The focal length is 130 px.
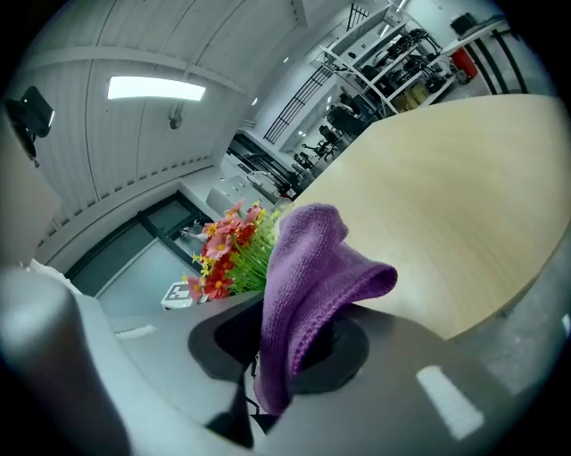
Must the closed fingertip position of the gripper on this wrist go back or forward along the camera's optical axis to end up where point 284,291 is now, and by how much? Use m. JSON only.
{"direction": "back", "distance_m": 0.031}

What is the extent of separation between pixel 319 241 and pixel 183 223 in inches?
117.70

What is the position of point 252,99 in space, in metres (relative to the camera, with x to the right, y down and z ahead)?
(-0.594, -2.666, 2.277)

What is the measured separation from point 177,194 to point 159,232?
1.009 meters

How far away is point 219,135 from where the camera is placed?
9.338 feet

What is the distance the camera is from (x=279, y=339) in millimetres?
71

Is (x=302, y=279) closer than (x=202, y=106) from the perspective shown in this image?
Yes

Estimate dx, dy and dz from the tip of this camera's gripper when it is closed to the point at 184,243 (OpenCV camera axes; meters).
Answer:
(-1.755, 0.328, 2.083)

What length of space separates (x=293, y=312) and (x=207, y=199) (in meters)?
2.779

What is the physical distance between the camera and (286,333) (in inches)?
2.89

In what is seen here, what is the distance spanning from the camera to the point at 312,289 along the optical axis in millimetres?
79

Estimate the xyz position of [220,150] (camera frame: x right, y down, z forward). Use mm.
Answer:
(-1517, -1863, 3096)

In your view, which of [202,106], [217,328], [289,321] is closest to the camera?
[217,328]

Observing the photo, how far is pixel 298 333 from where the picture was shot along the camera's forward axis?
69 millimetres

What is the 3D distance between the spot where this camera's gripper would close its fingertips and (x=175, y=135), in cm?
297.9

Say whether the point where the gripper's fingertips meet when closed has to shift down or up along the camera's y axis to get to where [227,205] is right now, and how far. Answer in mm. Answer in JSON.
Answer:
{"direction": "up", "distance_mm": 376}

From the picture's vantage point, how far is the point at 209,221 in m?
2.724

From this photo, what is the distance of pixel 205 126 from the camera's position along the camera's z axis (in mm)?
2270

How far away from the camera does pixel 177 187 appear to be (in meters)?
2.461

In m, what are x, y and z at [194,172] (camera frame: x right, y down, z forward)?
(-2.000, -1.188, 2.754)

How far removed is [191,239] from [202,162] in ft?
6.504

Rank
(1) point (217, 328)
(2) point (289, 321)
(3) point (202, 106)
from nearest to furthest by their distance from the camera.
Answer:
(1) point (217, 328)
(2) point (289, 321)
(3) point (202, 106)

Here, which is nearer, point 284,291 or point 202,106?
point 284,291

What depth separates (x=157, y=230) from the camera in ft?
6.338

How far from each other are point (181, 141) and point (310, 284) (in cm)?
317.1

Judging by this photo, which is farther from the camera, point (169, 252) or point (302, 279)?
point (169, 252)

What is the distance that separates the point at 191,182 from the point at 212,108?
1588 mm
